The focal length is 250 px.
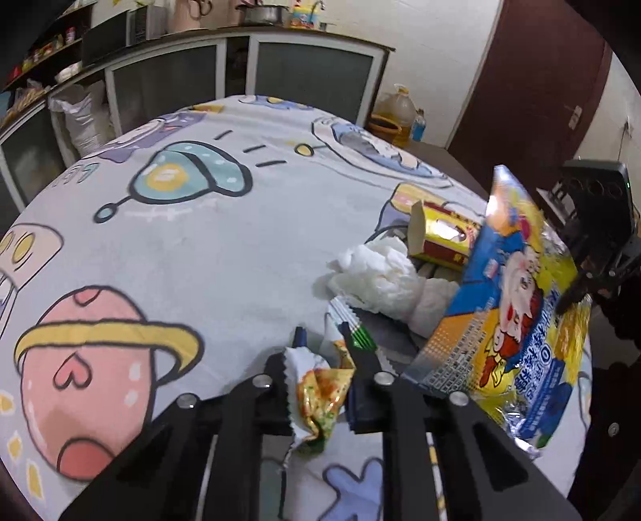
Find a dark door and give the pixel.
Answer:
(533, 72)

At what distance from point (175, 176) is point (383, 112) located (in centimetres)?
179.7

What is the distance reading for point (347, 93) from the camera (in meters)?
0.97

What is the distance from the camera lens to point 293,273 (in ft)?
0.56

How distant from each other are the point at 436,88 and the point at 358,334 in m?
2.23

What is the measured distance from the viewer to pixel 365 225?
0.713 feet

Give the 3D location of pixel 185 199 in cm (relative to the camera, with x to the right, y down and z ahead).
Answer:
(-12.6, -6.8, 19.7)

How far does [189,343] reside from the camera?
0.419 feet

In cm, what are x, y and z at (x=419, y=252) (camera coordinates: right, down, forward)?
(7.9, -1.6, 18.7)

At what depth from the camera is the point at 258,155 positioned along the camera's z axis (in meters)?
0.26

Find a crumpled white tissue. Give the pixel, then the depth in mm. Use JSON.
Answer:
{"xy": [381, 276], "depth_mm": 148}

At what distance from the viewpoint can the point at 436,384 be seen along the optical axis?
11.0 centimetres

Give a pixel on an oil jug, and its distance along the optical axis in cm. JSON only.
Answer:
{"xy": [396, 112], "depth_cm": 143.4}

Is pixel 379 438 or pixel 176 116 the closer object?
pixel 379 438

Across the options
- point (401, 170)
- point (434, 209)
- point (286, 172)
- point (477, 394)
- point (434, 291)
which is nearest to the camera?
point (477, 394)

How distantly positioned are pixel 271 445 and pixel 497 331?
13.8cm

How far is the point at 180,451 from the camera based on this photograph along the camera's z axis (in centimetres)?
4.5

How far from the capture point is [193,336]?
5.14 inches

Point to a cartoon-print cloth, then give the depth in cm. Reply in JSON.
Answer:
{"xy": [200, 224], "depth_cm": 18.4}

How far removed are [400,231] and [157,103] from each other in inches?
50.31
